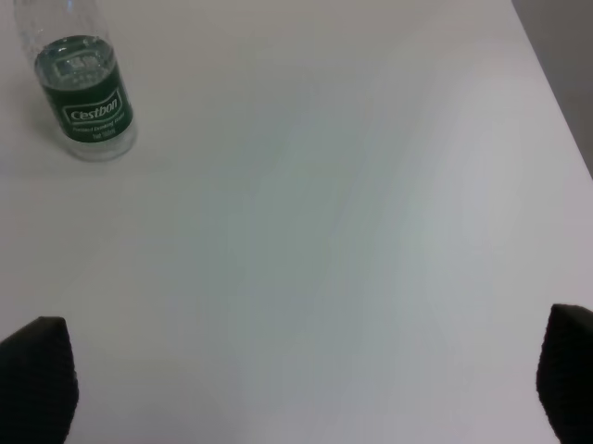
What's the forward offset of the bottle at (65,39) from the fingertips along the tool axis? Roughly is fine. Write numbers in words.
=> Twenty-five centimetres
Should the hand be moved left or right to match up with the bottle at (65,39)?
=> Left
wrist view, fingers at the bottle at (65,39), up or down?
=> Up
